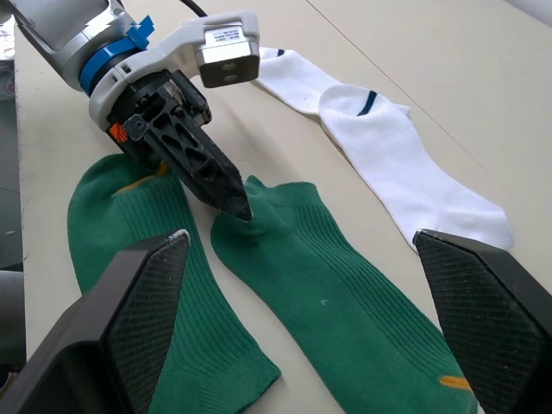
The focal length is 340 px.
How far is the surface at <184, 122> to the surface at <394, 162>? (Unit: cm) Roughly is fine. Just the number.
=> 19
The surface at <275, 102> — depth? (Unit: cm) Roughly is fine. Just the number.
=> 34
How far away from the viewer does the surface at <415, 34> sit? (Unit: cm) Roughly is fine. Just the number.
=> 49
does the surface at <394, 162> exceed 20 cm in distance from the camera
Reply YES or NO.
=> YES.
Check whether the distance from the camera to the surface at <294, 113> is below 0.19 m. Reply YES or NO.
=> NO.
